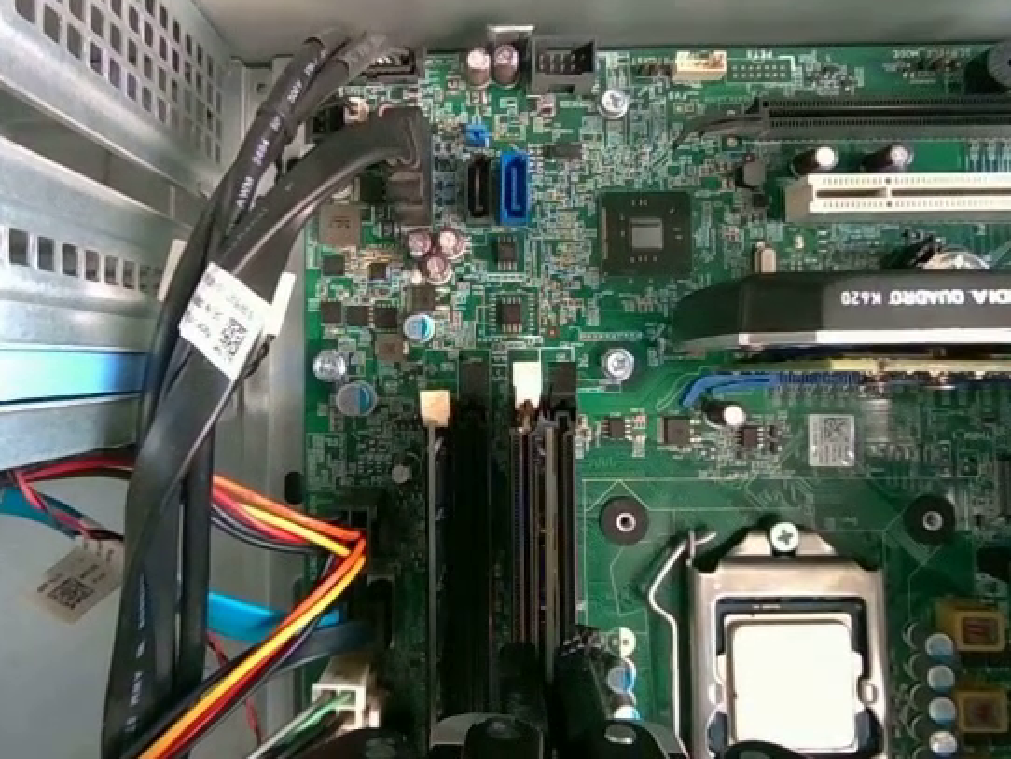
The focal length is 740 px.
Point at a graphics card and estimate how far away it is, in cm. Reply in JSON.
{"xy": [868, 314], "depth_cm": 11.4}
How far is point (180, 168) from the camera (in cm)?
15.9
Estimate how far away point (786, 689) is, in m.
0.176
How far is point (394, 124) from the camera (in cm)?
14.1
